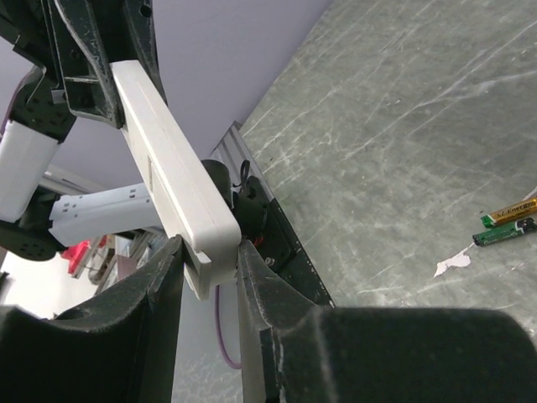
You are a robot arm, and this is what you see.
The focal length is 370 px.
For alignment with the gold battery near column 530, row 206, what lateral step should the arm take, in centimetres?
right: 24.4
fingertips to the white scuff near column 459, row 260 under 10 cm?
Nope.
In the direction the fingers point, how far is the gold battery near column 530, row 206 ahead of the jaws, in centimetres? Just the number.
9.7
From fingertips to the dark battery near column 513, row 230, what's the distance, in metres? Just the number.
0.272
